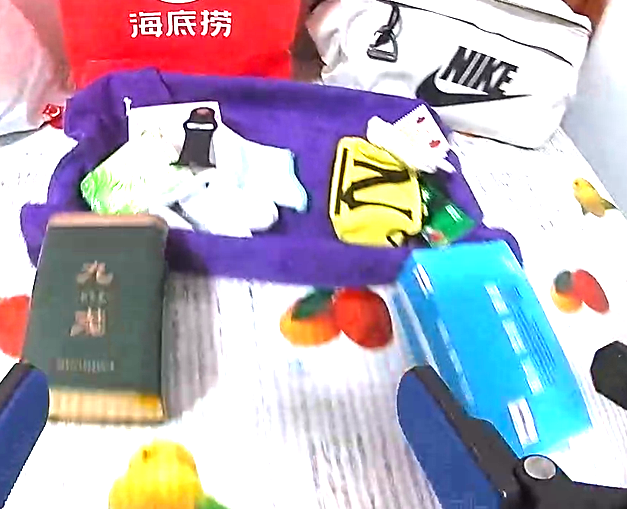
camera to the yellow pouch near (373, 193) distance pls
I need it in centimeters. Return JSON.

{"result_cm": 37.5}

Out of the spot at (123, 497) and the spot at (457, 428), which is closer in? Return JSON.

{"result": "spot at (457, 428)"}

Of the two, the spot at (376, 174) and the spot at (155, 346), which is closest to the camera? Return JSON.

{"result": "spot at (155, 346)"}

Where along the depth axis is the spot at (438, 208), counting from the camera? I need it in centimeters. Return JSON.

{"result_cm": 39.4}

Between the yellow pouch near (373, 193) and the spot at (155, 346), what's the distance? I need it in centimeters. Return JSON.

{"result_cm": 21.7}

